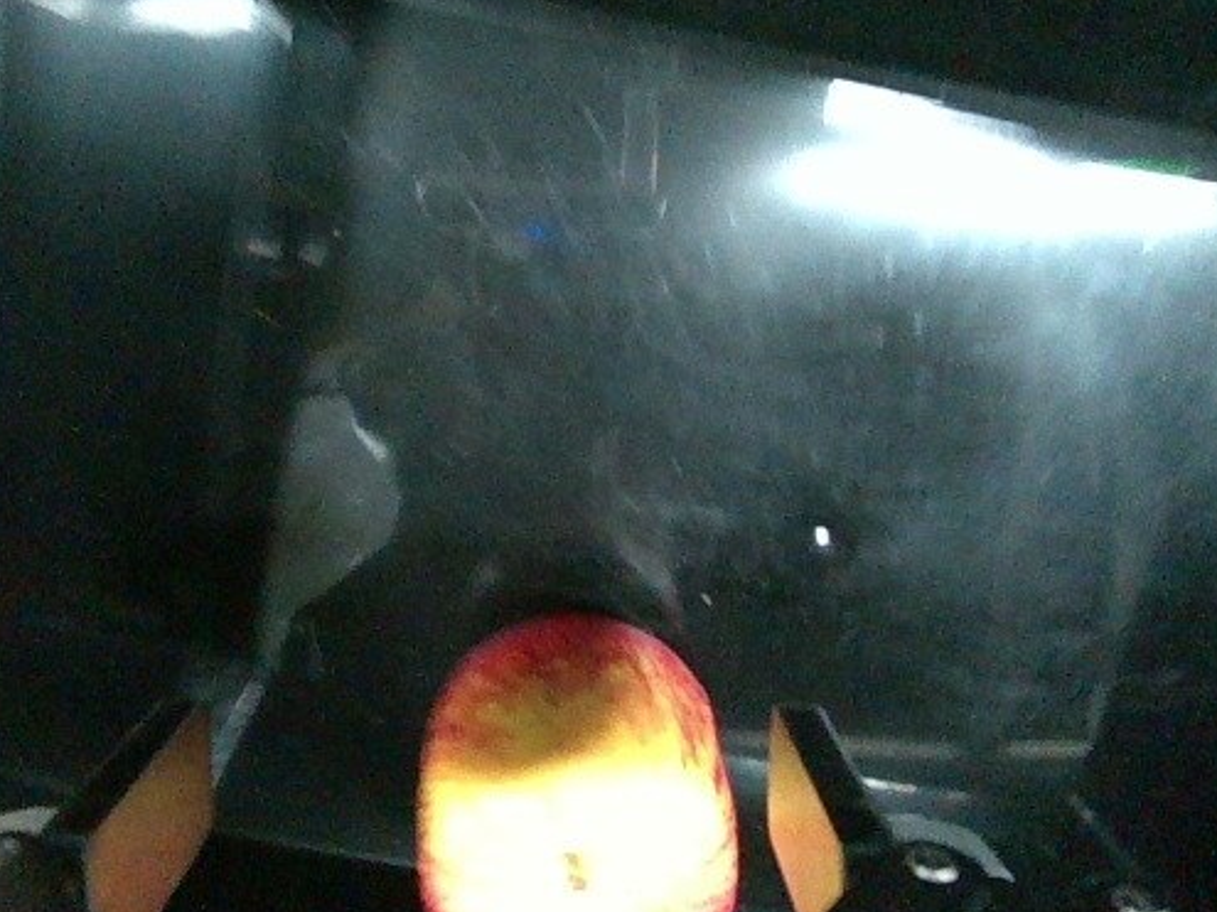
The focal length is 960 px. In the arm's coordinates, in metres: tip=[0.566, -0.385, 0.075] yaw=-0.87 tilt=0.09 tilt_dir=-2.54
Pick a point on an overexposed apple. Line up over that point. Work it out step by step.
Overexposed apple: at (581, 800)
Going straight down, the gripper lands at: (503, 664)
Gap right in the picture ≈ 0.015 m
Gap up in the picture ≈ -0.014 m
Picture right, in the arm's axes = (cos(yaw), sin(yaw)) = (cos(-0.87), sin(-0.87)) = (0.645, -0.764)
Picture up, in the arm's axes = (-sin(yaw), cos(yaw)) = (0.764, 0.645)
Move = gap right × picture right + gap up × picture up = 0.015 × (0.645, -0.764) + (-0.014) × (0.764, 0.645) = (-0.001, -0.020) m
New position = tip + move = (0.566, -0.385) + (-0.001, -0.020) = (0.565, -0.405) m
Length of the move = √((-0.001)² + (-0.020)²) = 0.02002 m
Lined up before moving (within 0.02 m)? 0.02002 ≥ 0.02, so no
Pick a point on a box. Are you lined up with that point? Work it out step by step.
Box: at (741, 288)
Going straight down, the gripper lands at: (503, 664)
Gap right in the picture ≈ 0.055 m
Gap up in the picture ≈ 0.075 m
Picture right, in the arm's axes = (cos(yaw), sin(yaw)) = (cos(-0.87), sin(-0.87)) = (0.645, -0.764)
Picture up, in the arm's axes = (-sin(yaw), cos(yaw)) = (0.764, 0.645)
Move = gap right × picture right + gap up × picture up = 0.055 × (0.645, -0.764) + 0.075 × (0.764, 0.645) = (0.093, 0.006) m
New position = tip + move = (0.566, -0.385) + (0.093, 0.006) = (0.659, -0.379) m
Length of the move = √(0.093² + 0.006²) = 0.093 m
Lined up (within 0.02 m)? 0.093 ≥ 0.02, so no
